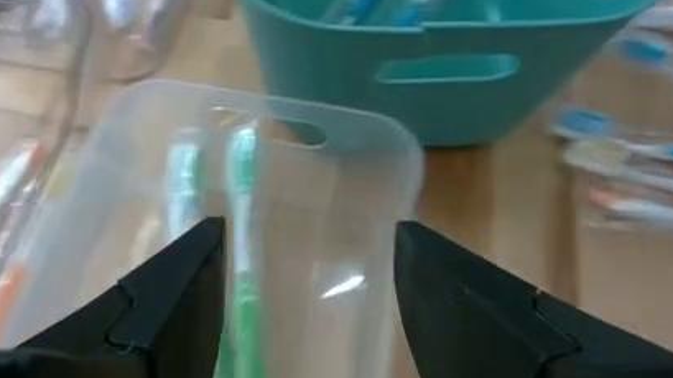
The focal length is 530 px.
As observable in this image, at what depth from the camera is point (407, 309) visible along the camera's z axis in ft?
0.329

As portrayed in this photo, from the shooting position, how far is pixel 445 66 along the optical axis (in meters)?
0.237

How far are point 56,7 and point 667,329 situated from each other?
40.6 cm

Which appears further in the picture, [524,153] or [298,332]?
[524,153]

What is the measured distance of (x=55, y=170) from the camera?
29.3 cm

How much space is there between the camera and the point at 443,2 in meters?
0.374

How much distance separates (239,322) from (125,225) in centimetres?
8.9

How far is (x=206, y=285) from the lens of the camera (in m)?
0.083

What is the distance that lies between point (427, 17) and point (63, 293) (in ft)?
0.932

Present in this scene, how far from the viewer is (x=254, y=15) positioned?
0.216 meters

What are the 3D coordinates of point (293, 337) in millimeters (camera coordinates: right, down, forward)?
(-22, 74, 270)

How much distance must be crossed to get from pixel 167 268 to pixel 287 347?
200 millimetres

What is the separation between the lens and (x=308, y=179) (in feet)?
1.015

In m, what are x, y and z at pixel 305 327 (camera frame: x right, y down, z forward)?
(-0.017, 0.070, 0.273)

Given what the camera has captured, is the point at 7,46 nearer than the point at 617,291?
No

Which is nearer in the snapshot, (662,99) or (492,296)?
(492,296)

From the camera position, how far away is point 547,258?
0.302 m
